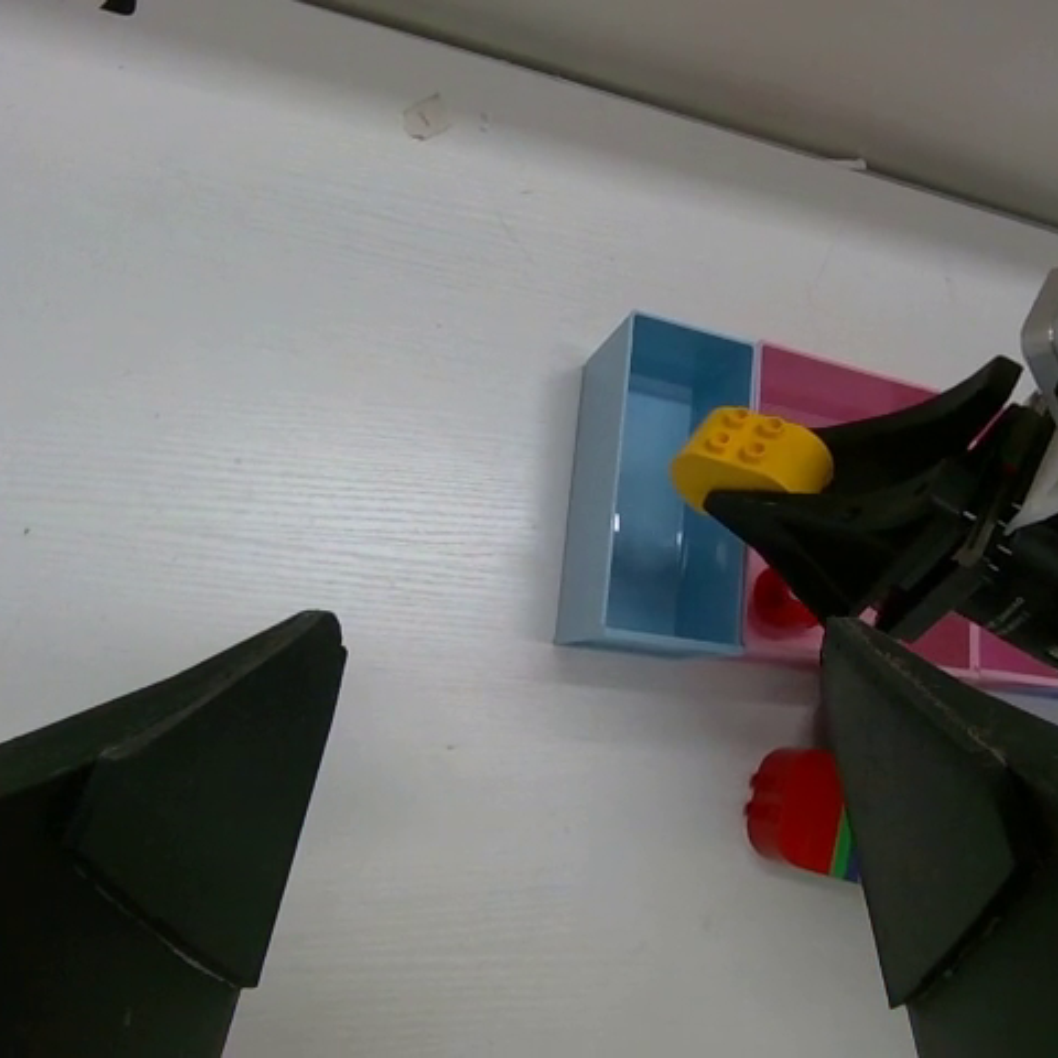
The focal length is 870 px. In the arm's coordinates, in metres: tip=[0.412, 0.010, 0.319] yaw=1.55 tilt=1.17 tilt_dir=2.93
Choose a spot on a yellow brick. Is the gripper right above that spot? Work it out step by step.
Yellow brick: pixel (739, 450)
Where the gripper would land: (355, 711)
Gap right in the picture ≈ 0.130 m
Gap up in the picture ≈ 0.103 m
Picture right, in the arm's axes = (cos(yaw), sin(yaw)) = (cos(1.55), sin(1.55)) = (0.021, 1.000)
Picture up, in the arm's axes = (-sin(yaw), cos(yaw)) = (-1.000, 0.021)
Move = gap right × picture right + gap up × picture up = 0.130 × (0.021, 1.000) + 0.103 × (-1.000, 0.021) = (-0.100, 0.132) m
Goal = tip + move = (0.412, 0.010) + (-0.100, 0.132) = (0.312, 0.142) m
Length of the move = √((-0.100)² + 0.132²) = 0.166 m
Lined up (within 0.02 m)? 0.166 ≥ 0.02, so no
